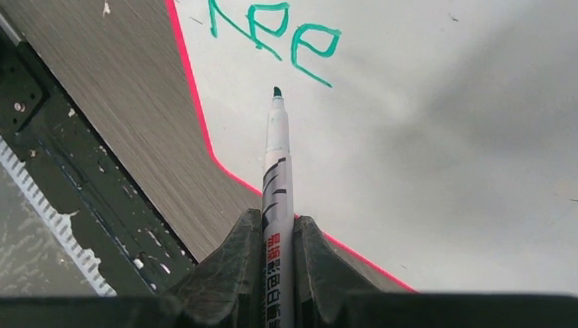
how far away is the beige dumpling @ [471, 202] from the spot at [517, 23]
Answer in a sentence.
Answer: I can't see the beige dumpling here.
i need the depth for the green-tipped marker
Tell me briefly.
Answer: About 146 mm from the camera.
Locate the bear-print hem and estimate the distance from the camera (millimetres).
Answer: I can't tell, because I don't see any bear-print hem.
